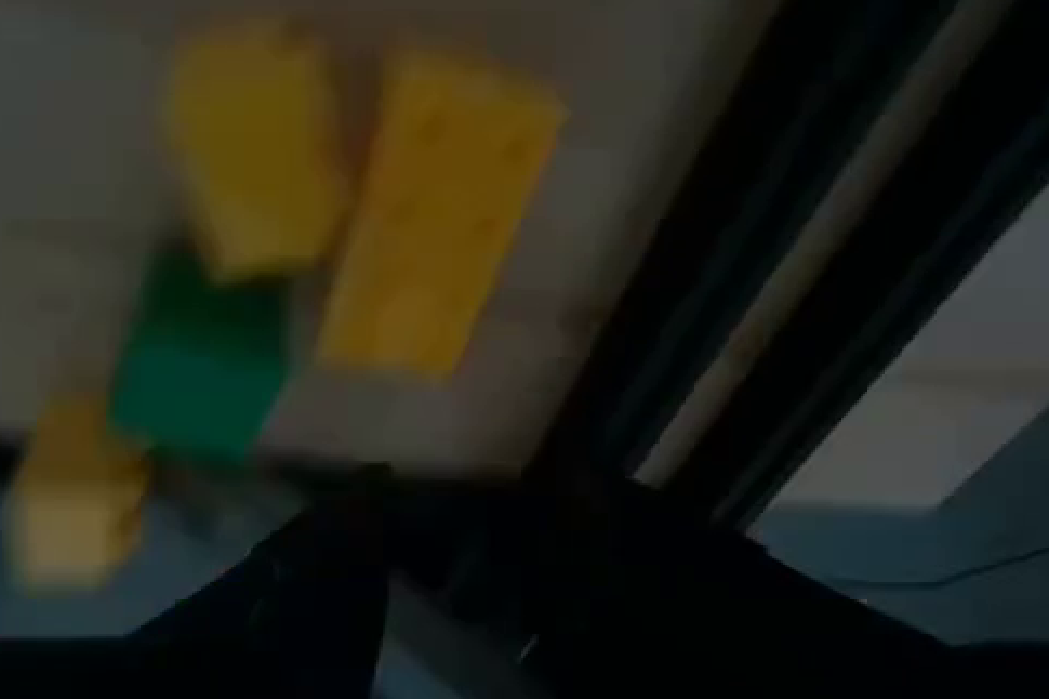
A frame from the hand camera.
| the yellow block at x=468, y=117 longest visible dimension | 66 millimeters. |
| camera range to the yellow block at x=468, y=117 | 126 millimeters. |
